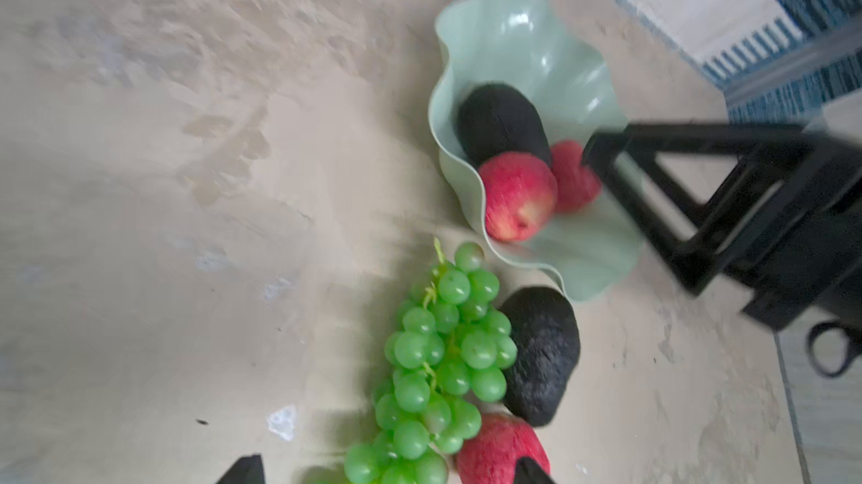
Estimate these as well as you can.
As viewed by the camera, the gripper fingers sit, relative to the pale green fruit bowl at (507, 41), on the left.
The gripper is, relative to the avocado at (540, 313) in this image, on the left.
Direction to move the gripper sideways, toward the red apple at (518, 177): right.
